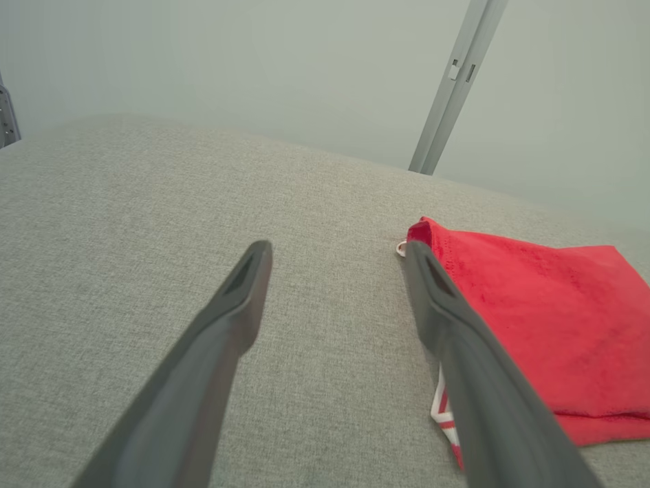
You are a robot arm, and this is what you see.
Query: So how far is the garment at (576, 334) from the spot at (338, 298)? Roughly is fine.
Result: 17 cm
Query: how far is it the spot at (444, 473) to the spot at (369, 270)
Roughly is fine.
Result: 14 cm
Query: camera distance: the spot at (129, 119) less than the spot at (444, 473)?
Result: no
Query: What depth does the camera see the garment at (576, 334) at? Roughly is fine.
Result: 23 cm
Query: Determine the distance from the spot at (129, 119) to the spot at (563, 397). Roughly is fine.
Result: 55 cm
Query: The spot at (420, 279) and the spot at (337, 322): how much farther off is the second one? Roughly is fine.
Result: 14 cm
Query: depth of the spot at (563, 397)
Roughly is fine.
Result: 20 cm
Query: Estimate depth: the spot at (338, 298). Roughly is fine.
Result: 25 cm
